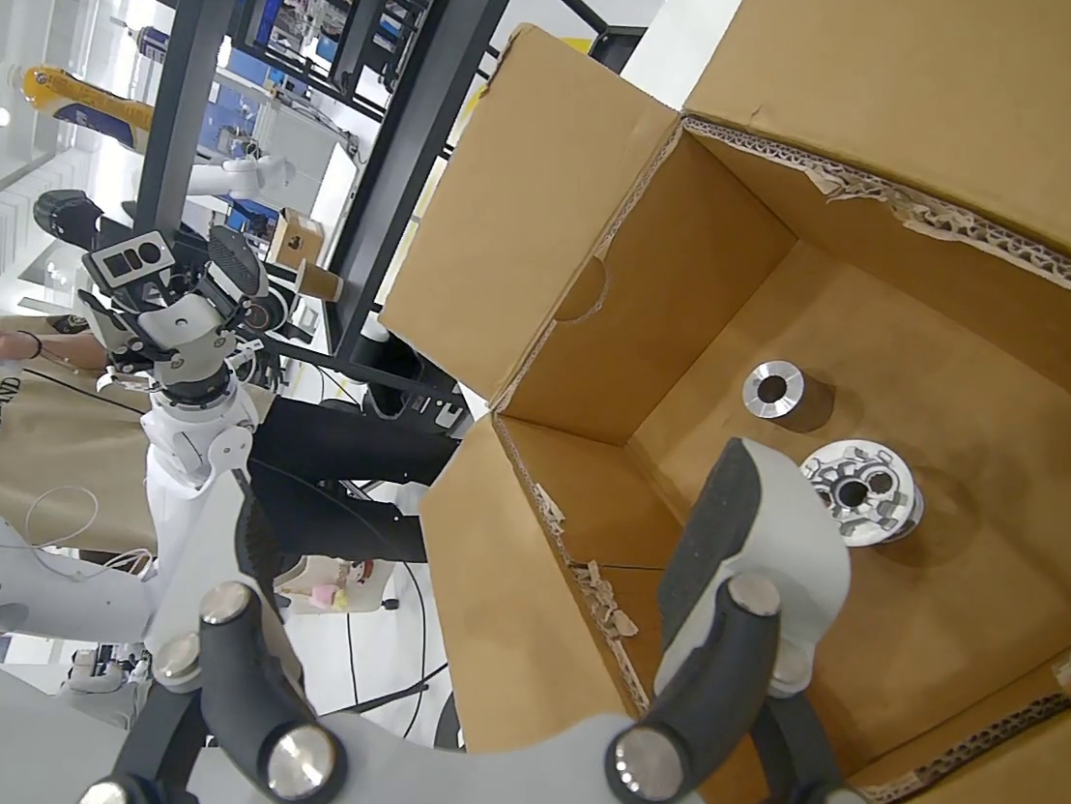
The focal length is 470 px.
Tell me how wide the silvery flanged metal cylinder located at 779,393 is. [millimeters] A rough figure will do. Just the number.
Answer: 38
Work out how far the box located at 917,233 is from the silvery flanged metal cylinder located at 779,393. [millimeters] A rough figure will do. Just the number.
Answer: 148
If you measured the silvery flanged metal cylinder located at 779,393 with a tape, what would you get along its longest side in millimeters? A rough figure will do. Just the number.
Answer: 61
